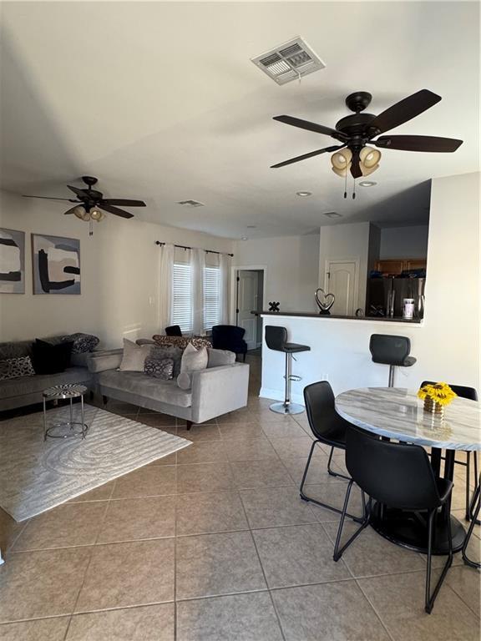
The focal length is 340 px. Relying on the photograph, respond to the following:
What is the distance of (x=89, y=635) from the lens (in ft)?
5.02

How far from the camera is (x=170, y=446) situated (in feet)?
11.2

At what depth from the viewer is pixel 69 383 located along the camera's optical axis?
14.9ft

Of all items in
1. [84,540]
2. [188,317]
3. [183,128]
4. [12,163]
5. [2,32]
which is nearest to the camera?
[2,32]

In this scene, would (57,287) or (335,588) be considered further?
(57,287)

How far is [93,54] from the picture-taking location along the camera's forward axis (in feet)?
6.33

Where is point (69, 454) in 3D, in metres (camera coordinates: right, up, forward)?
(-1.58, -1.24, 3.18)

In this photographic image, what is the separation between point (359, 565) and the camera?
1965 millimetres

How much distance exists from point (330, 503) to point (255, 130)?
2915mm

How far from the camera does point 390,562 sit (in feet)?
6.56

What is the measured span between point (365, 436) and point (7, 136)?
358 cm

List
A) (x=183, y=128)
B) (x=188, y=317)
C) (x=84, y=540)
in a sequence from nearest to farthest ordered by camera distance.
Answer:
(x=84, y=540) < (x=183, y=128) < (x=188, y=317)

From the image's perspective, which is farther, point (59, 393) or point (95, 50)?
point (59, 393)

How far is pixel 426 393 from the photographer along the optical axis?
7.05 feet

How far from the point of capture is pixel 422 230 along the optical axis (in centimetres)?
660

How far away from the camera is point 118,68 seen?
2039 millimetres

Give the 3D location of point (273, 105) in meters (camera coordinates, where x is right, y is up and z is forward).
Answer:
(0.23, 1.47, 2.36)

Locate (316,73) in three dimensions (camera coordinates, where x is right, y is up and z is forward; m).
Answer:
(0.44, 1.44, 2.00)

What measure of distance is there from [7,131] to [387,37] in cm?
288

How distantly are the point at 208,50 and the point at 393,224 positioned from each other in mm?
5481

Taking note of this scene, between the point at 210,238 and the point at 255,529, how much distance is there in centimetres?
654

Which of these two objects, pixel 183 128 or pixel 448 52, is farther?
pixel 183 128

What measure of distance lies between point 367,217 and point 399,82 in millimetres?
3930
